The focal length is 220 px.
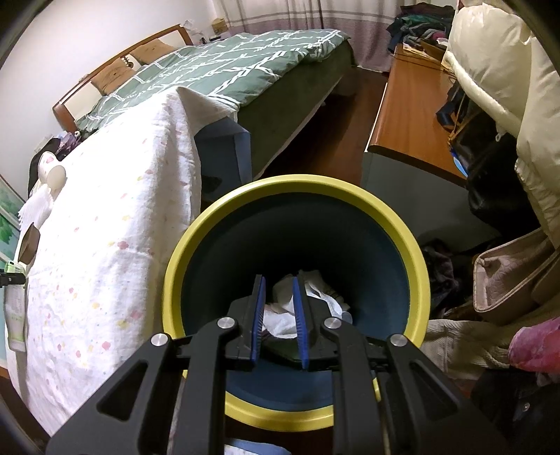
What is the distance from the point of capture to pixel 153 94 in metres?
0.955

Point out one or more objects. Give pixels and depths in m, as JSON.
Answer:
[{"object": "yellow-rimmed blue bin", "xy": [418, 265], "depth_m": 0.148}]

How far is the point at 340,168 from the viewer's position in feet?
3.970

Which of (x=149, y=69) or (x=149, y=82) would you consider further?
(x=149, y=69)

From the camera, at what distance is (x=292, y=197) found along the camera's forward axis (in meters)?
0.225

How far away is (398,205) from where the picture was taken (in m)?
0.492

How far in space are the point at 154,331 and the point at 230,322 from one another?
0.119 metres

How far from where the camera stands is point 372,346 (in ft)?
0.226

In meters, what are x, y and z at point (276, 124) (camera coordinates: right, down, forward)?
(-0.008, -0.443, 0.840)

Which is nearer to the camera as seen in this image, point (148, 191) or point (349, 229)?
point (148, 191)

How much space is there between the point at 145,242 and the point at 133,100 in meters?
1.545

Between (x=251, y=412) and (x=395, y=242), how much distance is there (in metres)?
0.184

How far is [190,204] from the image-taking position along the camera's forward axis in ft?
0.835

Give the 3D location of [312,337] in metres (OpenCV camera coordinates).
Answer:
(0.013, 0.041, 0.073)

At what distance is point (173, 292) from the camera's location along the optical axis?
17.2 cm

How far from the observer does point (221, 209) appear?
0.700ft

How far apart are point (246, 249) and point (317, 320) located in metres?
0.180

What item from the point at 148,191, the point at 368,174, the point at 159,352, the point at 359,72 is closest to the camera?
the point at 159,352
